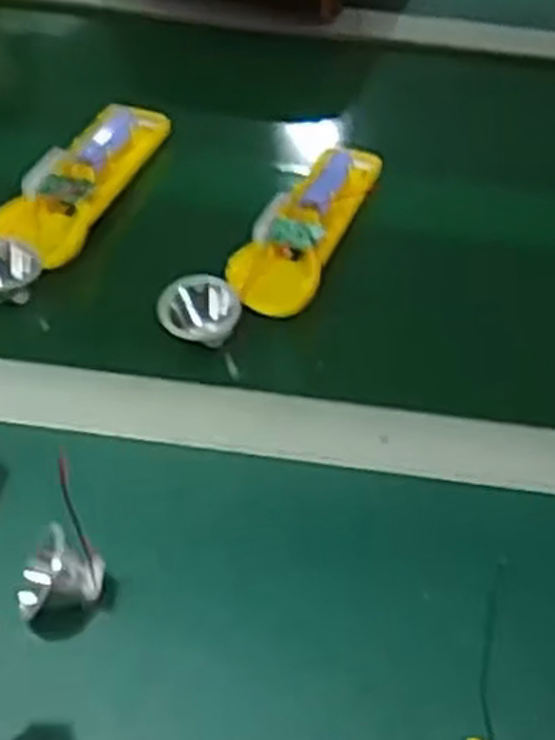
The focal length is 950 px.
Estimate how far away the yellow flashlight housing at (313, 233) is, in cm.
61.9
